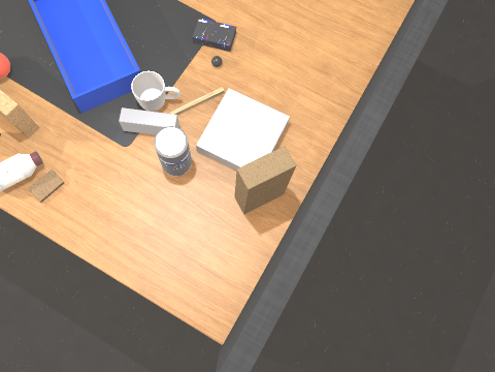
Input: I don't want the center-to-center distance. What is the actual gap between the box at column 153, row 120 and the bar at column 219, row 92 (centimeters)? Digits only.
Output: 1.4
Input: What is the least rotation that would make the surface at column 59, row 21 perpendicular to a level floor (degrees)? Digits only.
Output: 90
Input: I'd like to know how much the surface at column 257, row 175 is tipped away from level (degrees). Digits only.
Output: 0
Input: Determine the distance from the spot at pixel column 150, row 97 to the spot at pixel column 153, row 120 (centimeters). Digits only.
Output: 9.4
